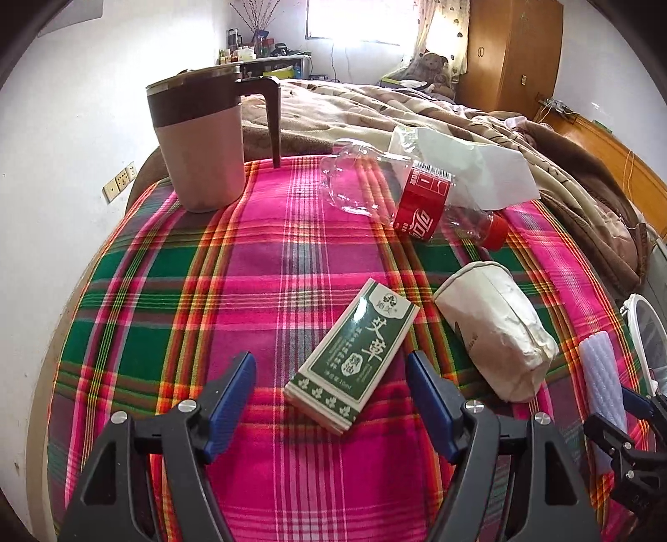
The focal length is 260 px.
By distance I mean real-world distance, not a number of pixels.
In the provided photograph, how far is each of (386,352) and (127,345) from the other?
156 millimetres

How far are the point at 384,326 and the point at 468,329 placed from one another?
58 mm

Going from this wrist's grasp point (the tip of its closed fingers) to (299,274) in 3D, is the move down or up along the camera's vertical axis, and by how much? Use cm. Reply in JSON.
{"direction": "up", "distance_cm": 4.3}

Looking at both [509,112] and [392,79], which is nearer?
[509,112]

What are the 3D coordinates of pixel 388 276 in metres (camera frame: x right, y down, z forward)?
(0.040, -0.008, 0.172)

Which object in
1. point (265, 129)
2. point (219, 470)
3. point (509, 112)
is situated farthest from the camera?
point (509, 112)

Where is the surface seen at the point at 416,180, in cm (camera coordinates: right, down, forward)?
(6.0, -7.4, 16.1)

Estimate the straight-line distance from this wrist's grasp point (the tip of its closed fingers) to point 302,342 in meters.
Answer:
0.018

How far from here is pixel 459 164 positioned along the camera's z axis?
201 millimetres

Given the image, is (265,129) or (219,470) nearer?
(219,470)

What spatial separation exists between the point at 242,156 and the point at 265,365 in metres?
0.190

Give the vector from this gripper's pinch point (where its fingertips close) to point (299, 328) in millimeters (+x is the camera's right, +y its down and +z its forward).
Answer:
(-17, -12, 13)

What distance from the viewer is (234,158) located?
197 mm

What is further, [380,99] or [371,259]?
[380,99]

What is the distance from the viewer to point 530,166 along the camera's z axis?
1.546 ft

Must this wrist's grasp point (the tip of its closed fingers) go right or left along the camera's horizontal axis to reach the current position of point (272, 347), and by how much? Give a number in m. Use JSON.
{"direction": "left", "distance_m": 0.031}

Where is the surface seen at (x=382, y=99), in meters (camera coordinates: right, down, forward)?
(0.221, -0.785, 0.843)

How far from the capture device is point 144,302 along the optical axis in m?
0.146

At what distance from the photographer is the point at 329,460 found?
0.101 metres

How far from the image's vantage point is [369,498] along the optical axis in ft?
0.289

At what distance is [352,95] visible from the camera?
802 millimetres

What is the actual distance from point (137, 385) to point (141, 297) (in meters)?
0.066

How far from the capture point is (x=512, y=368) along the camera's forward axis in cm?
10.4

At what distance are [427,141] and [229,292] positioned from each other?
0.706 ft

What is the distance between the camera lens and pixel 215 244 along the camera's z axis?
0.603ft

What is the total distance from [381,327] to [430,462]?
75 mm

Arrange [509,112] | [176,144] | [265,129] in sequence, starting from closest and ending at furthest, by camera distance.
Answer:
[176,144]
[265,129]
[509,112]
